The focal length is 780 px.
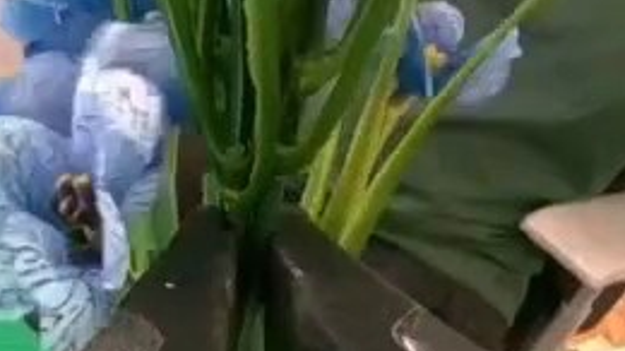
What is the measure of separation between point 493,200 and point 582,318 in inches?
8.87

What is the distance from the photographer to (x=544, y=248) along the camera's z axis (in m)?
0.855

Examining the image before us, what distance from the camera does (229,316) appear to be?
7.6cm

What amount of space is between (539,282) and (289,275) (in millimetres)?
923

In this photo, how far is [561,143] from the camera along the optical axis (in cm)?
84.0

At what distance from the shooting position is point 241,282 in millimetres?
89

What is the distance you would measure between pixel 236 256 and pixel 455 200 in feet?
2.559

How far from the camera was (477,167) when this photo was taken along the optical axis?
2.777ft

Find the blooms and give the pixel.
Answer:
(39, 193)

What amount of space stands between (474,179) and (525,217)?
0.250 ft

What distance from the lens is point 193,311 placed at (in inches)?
2.90

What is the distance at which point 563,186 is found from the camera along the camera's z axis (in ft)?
2.908

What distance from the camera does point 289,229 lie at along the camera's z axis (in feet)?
0.319

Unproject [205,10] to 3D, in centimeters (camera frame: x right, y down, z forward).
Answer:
(-1.4, -2.1, 9.7)

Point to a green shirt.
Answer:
(602, 34)

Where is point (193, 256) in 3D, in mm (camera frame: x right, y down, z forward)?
(-13, 9, 87)
